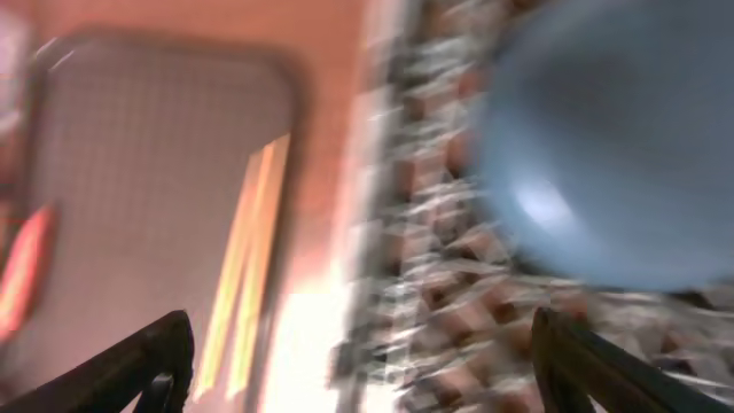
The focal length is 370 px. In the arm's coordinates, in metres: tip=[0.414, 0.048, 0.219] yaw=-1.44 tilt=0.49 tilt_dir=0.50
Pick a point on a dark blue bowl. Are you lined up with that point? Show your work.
Dark blue bowl: pixel (604, 148)
Where the gripper would land: (414, 254)
Offset right in the picture ≈ 0.112 m
Offset up in the picture ≈ 0.071 m
Picture right, in the arm's axes = (cos(yaw), sin(yaw)) = (cos(-1.44), sin(-1.44)) = (0.130, -0.991)
Picture up, in the arm's axes = (-sin(yaw), cos(yaw)) = (0.991, 0.130)
Move = offset right × picture right + offset up × picture up = 0.112 × (0.130, -0.991) + 0.071 × (0.991, 0.130) = (0.085, -0.102) m
Goal = tip + move = (0.414, 0.048) + (0.085, -0.102) = (0.499, -0.054) m
Length of the move = √(0.085² + (-0.102)²) = 0.133 m
Lined up (within 0.02 m)? 0.133 ≥ 0.02, so no
